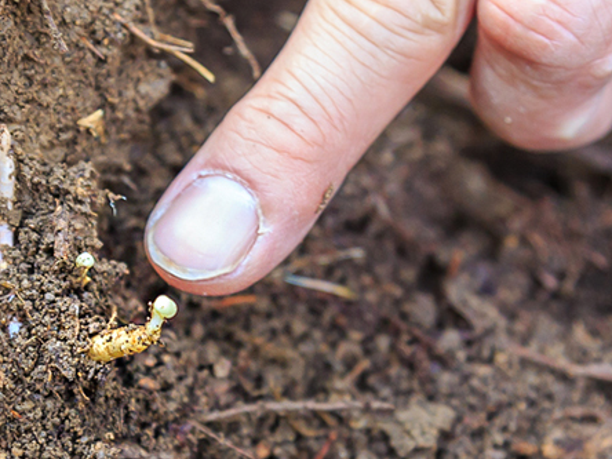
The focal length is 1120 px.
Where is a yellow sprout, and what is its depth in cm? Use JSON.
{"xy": [133, 334], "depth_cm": 14.4}
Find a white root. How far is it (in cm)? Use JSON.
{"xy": [6, 193], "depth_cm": 15.1}
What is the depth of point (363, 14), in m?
0.171
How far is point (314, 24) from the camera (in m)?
0.174
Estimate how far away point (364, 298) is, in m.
0.192
